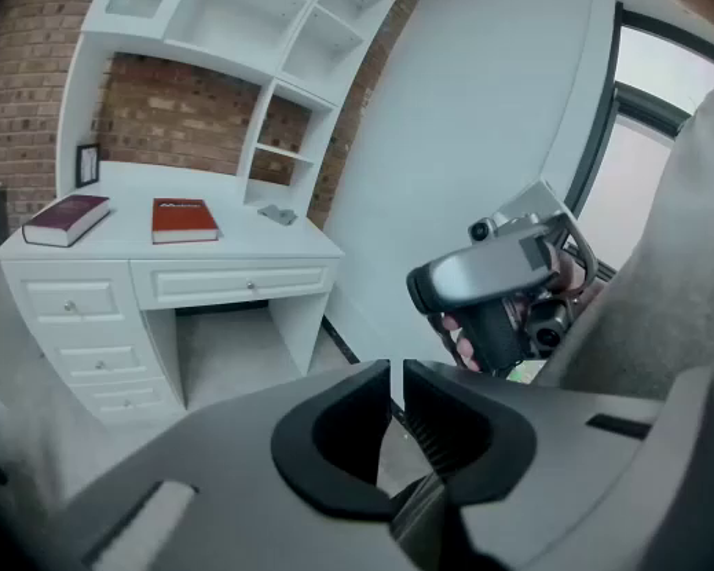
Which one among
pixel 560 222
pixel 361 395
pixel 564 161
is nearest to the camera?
pixel 361 395

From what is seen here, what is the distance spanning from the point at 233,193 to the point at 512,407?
43.48 inches

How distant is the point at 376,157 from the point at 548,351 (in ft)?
3.779

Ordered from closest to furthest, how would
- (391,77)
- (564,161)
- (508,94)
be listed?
(564,161), (508,94), (391,77)

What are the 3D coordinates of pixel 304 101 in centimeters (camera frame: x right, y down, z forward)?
(-25.3, -76.3, 68.7)

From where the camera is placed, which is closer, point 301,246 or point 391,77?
point 301,246

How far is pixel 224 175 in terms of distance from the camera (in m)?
0.829

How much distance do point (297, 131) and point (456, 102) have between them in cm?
80.1

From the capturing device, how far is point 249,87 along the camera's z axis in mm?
680

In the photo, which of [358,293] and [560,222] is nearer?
[560,222]

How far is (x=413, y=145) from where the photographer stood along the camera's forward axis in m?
0.818

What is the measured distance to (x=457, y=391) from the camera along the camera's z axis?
0.240 ft

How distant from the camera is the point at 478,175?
2.080 feet

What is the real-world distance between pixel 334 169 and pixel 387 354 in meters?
1.140

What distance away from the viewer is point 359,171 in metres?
1.103

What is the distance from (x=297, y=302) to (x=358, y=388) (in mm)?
1046

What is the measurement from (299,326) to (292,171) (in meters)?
0.850

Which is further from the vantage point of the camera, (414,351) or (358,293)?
(358,293)

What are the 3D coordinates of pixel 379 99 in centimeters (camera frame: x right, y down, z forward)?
(8.8, -106.4, 92.4)

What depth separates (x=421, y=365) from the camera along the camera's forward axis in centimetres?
10.4

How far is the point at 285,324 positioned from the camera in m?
1.248

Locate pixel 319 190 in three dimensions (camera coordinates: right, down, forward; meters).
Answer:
(-0.247, -0.591, 1.239)

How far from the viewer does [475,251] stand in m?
0.091
